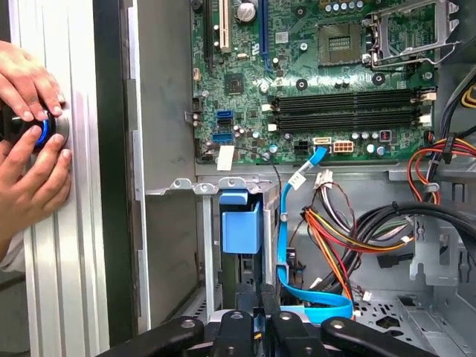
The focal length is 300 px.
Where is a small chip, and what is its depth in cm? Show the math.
Position in the image: (233, 79)
Endpoints: (234, 74), (234, 94)
Apparent size = 94 − 74 = 20 px
True size ≈ 2.3 cm
Distance from the camera = focal length × true size / apparent size = 300 × 2.3 / 20 = 34.5 cm
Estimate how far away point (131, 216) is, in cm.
18.5
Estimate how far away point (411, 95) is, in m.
0.277
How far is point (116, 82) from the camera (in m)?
0.179
